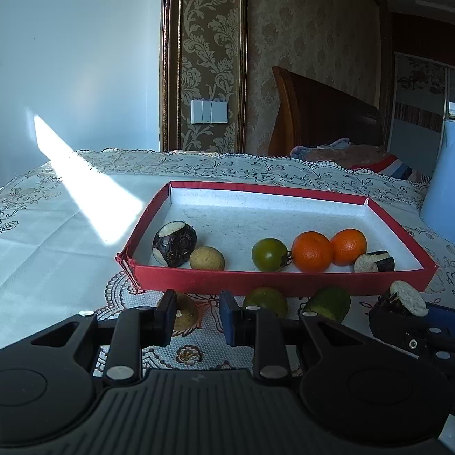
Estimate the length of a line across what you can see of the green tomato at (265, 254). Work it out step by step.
Actual size ≈ 3.4 cm
Edges: (251, 254), (288, 254)
Apparent size = 288 - 251 = 37 px
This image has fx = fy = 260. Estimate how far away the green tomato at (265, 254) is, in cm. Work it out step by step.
Depth = focal length * actual size / apparent size = 260 * 3.4 / 37 = 23.9 cm
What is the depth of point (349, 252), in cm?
22.9
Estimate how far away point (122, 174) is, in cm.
49.6
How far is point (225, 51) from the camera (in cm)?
85.6
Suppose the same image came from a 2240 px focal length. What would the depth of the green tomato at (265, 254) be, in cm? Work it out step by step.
Depth = focal length * actual size / apparent size = 2240 * 3.4 / 37 = 205.8 cm
